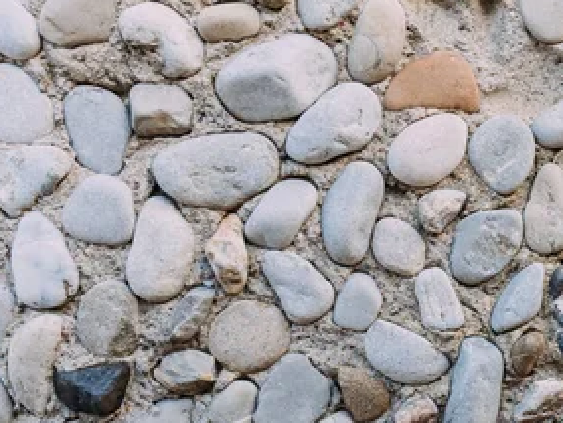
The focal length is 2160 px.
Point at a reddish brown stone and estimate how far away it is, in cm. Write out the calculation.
Position in the image: (435, 84)
Edges: (386, 89), (475, 82)
Size in the image = √((475 - 386)² + (89 - 82)²) = 89 px
Physical size ≈ 4.7 cm
Distance from the camera = focal length × physical size / size in the image = 2160 × 4.7 / 89 = 114.1 cm
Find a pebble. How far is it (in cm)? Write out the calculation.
Position in the image: (216, 169)
Edges: (155, 176), (277, 163)
Size in the image = √((277 - 155)² + (176 - 163)²) = 123 px
Physical size ≈ 6.3 cm
Distance from the camera = focal length × physical size / size in the image = 2160 × 6.3 / 123 = 110.6 cm
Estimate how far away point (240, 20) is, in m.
1.10
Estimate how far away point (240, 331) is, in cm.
111.2
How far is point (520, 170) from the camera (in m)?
1.14
